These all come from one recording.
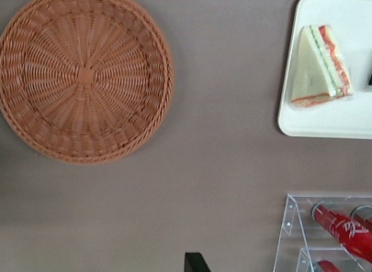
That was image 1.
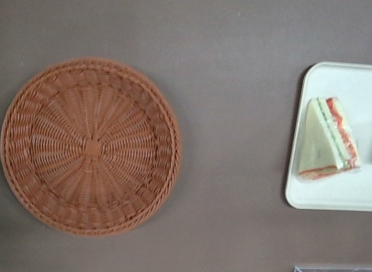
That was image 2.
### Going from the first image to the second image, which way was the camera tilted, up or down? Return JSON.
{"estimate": "up"}

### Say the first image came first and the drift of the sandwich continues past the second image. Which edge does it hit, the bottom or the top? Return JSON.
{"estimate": "the bottom"}

